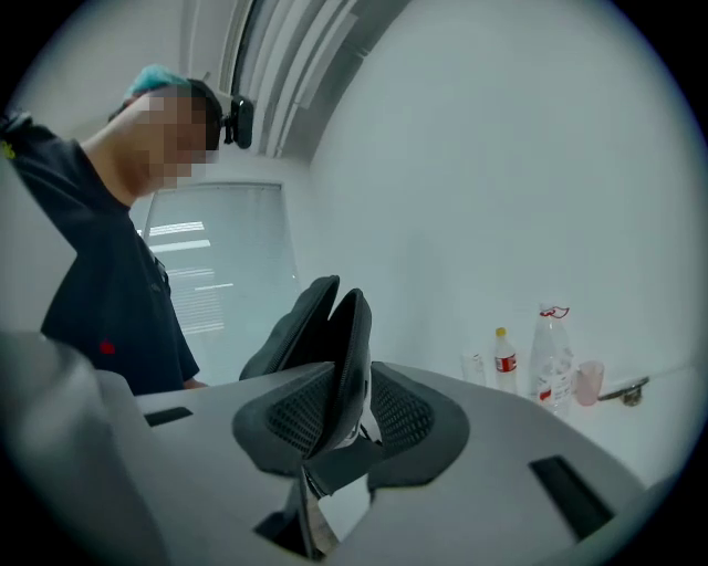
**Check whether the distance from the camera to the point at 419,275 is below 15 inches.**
no

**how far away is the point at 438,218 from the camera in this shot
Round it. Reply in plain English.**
The depth of the point at 438,218 is 21 inches.

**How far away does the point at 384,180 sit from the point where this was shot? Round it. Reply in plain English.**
The point at 384,180 is at a depth of 28 inches.

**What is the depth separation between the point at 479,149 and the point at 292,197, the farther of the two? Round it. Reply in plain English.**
The front-to-back separation from the point at 479,149 back to the point at 292,197 is 39 inches.

